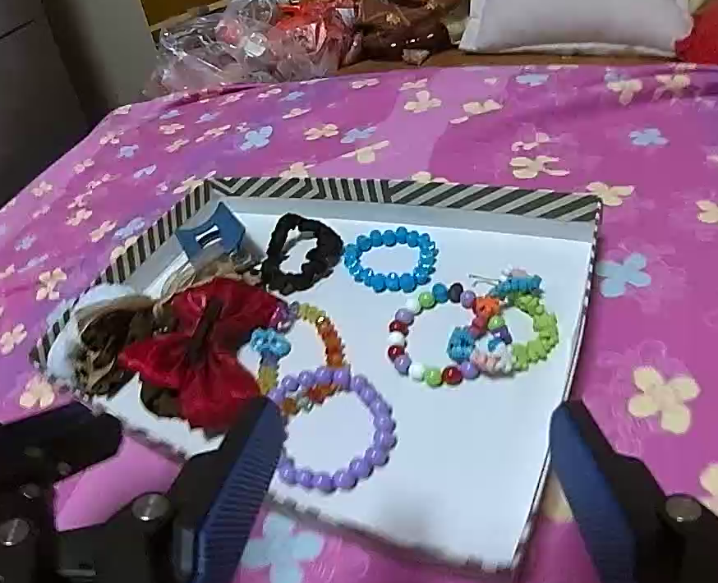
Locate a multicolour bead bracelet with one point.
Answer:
(434, 343)

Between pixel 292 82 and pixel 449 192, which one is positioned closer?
pixel 449 192

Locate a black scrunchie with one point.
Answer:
(299, 249)

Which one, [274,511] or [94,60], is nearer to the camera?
[274,511]

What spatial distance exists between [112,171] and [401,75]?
0.439m

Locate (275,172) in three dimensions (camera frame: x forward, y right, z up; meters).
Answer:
(0.501, -0.087, 0.121)

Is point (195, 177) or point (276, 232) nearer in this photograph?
point (276, 232)

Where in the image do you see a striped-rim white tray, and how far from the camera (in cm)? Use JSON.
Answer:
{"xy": [434, 524], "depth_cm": 19.5}

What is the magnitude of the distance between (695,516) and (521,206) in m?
0.263

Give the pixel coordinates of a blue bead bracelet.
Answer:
(393, 261)

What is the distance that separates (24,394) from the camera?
1.083ft

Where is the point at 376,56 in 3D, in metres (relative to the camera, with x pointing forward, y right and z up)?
(0.874, 0.026, 0.442)

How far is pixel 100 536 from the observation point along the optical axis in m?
0.073

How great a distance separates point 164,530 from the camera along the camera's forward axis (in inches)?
3.03

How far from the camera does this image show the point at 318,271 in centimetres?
33.5

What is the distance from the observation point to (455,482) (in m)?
0.207

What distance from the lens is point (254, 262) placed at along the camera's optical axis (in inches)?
14.64

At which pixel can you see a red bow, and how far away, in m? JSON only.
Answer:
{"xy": [196, 351], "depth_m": 0.268}

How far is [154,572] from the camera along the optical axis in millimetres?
67

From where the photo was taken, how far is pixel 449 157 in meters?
0.420

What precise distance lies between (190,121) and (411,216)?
0.549m

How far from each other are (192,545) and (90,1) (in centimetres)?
190.7

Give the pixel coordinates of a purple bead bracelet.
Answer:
[336, 429]
